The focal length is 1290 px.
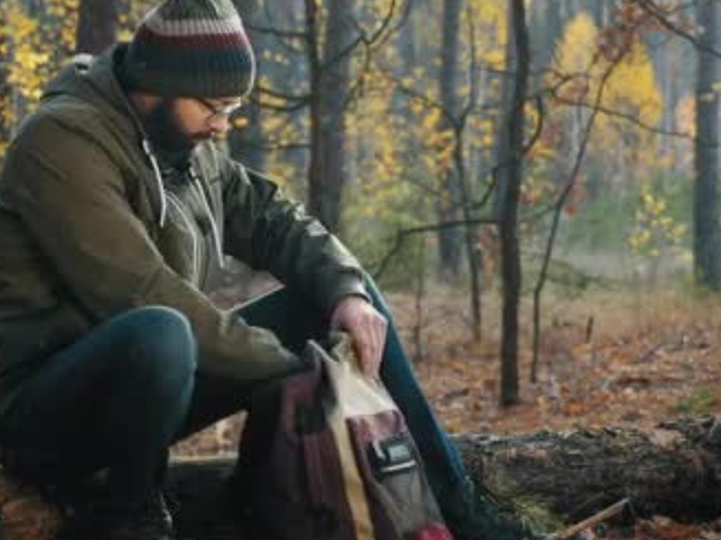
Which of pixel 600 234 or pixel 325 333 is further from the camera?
pixel 600 234

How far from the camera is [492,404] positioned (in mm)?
8654

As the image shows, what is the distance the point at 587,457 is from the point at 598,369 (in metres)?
5.18

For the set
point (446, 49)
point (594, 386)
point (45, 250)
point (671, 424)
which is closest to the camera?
point (45, 250)

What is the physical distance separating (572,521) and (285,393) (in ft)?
4.28

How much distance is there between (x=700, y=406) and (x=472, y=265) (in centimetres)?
425

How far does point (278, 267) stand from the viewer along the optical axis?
162 inches

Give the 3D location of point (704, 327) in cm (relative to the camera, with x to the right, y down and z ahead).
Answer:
(296, 49, 1107)

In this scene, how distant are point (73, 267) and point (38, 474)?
26.2 inches

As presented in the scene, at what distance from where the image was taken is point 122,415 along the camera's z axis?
3404mm

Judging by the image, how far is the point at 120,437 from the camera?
3.45 m

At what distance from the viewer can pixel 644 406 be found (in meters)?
7.58

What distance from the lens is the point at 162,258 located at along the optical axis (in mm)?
3509

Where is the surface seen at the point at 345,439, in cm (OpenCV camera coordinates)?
(-4, 46, 350)

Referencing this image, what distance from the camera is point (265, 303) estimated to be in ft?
13.3

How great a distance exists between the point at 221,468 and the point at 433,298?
497 inches

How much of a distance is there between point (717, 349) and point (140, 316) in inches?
271

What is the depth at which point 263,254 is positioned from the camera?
4.19 meters

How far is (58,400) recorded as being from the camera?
342 centimetres

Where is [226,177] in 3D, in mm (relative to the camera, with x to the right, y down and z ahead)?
(-428, -295, 4135)

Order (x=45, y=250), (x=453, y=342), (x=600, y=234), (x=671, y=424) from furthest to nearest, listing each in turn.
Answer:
(x=600, y=234), (x=453, y=342), (x=671, y=424), (x=45, y=250)

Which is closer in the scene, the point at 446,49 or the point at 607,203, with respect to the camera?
the point at 446,49
